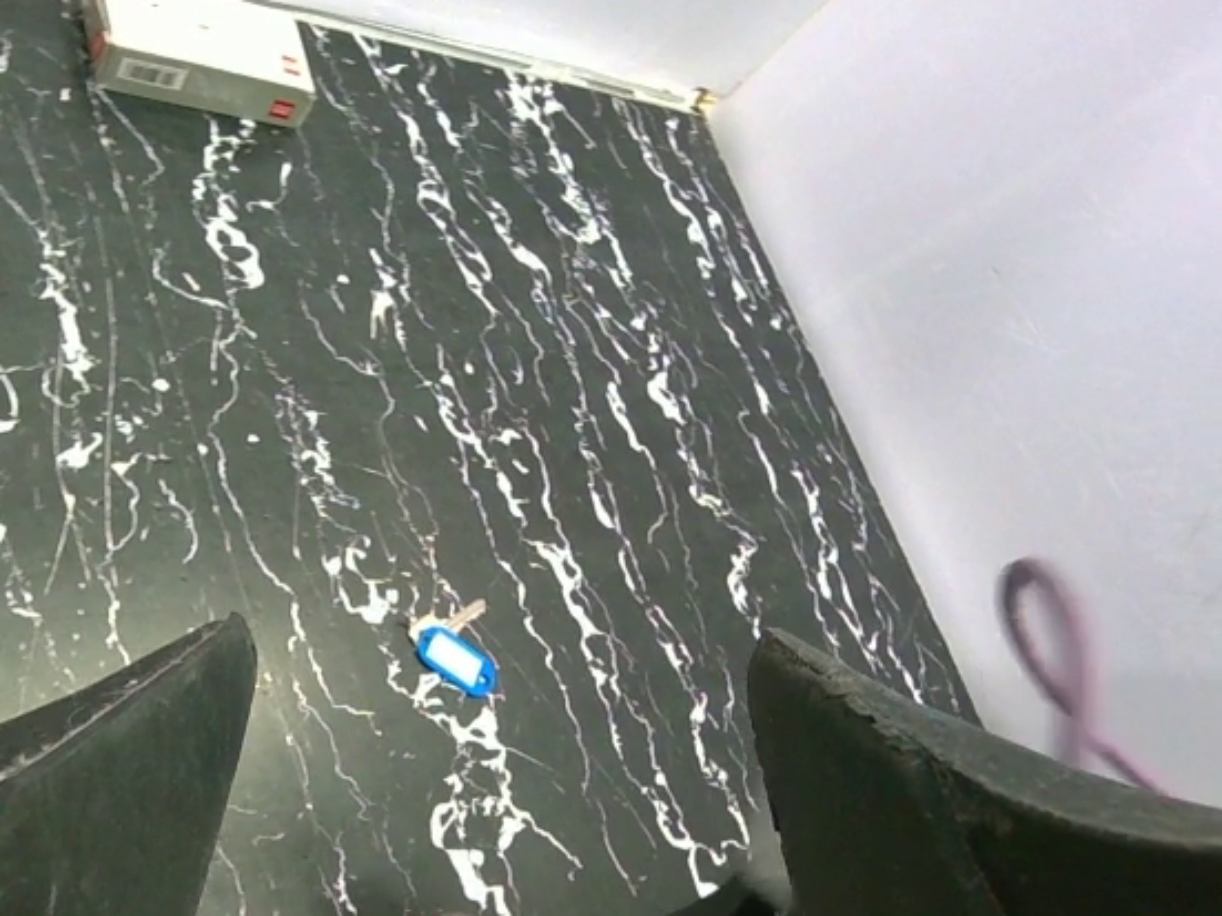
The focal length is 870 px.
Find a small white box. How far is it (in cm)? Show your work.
Location: (207, 49)
Opposite edges: (84, 23), (310, 72)
Size in the image = sqrt((310 - 84)^2 + (72 - 23)^2) = 231 px
Real size ≈ 11.7 cm
Depth = focal length * real size / size in the image = 870 * 11.7 / 231 = 44.1 cm
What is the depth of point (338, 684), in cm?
40.7
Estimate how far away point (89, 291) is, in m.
0.405
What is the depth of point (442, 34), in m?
0.638
